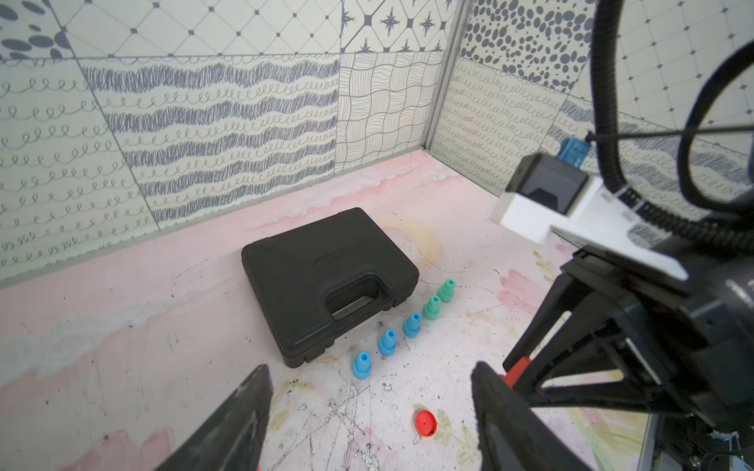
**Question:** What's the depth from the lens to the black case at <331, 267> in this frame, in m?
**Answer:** 0.41 m.

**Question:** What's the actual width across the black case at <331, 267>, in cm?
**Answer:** 23 cm.

